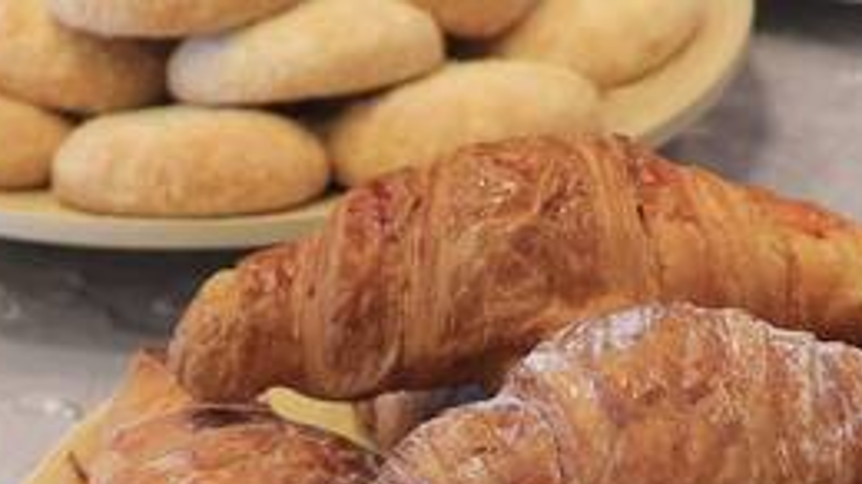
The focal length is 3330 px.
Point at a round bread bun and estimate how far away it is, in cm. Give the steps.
Location: (190, 164)
Edge pixels: (54, 167), (326, 160)
Size in pixels = √((326 − 54)² + (167 − 160)²) = 272 px
Actual size ≈ 7.5 cm
Distance = focal length × actual size / size in pixels = 3330 × 7.5 / 272 = 91.8 cm
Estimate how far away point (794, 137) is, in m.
1.061
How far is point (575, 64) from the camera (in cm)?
98.0
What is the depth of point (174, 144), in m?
0.916
